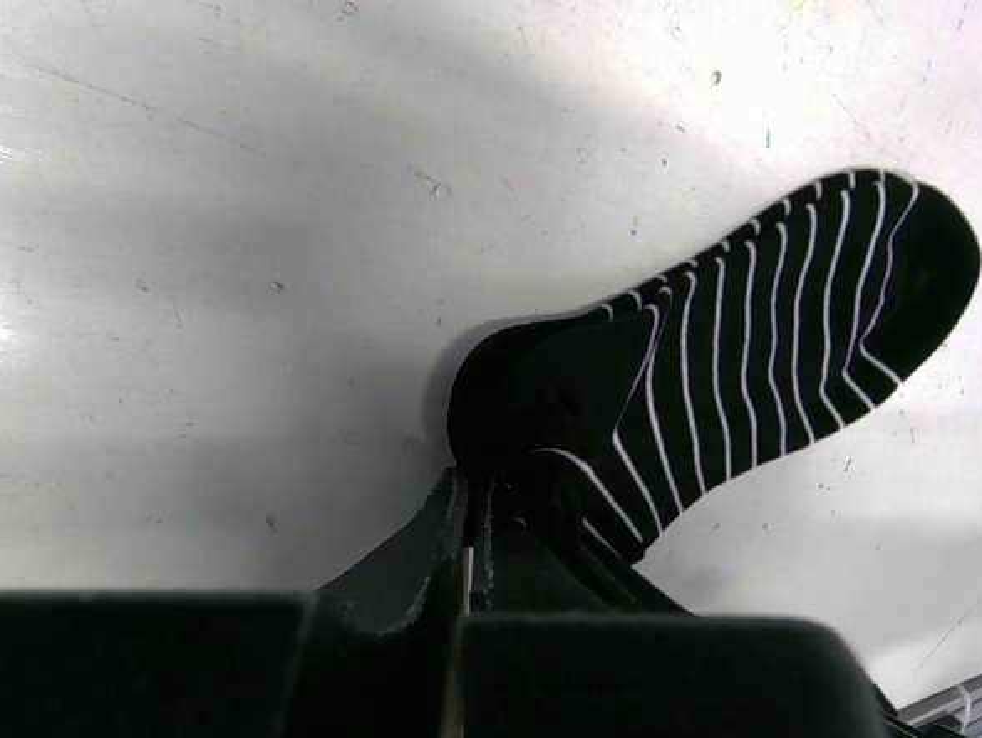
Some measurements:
* **the sock at 763,344 left/right of gripper:** right
* **camera-to-sock at 763,344 distance (metres):** 0.197
